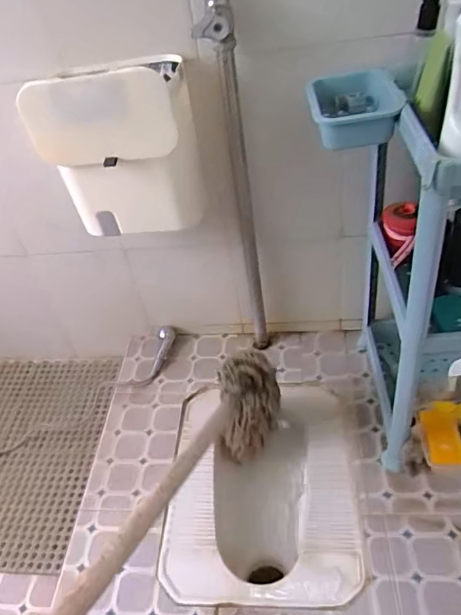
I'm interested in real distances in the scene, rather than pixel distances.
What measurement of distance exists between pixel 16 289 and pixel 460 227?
3.511 ft

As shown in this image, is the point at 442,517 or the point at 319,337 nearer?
the point at 442,517

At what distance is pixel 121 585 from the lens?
93.6 centimetres

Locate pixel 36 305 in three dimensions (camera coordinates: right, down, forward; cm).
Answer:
(-52.6, -0.5, 138.8)

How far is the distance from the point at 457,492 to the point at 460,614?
0.725ft

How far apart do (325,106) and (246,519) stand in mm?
853

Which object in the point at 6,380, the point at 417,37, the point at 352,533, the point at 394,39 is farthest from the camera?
the point at 6,380

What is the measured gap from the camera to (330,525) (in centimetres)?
100.4

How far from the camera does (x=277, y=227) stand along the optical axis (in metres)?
1.219

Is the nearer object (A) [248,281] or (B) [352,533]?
(B) [352,533]

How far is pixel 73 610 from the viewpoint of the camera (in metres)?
0.493

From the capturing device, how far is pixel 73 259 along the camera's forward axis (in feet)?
4.196

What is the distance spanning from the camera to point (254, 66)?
926mm

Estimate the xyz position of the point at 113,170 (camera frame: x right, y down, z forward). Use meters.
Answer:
(-0.203, -0.238, 0.892)

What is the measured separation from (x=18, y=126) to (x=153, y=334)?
2.017 feet

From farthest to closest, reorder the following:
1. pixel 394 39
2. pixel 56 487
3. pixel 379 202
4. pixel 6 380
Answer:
pixel 6 380
pixel 56 487
pixel 379 202
pixel 394 39

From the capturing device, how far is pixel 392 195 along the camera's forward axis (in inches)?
41.14

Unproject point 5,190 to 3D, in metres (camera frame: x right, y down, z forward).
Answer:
(-0.509, -0.265, 1.157)

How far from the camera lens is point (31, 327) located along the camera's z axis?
4.713ft

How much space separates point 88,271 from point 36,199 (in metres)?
0.218

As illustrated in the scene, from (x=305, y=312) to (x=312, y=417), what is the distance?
29.1 cm

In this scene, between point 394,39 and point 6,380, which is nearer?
point 394,39

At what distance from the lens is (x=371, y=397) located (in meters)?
1.195
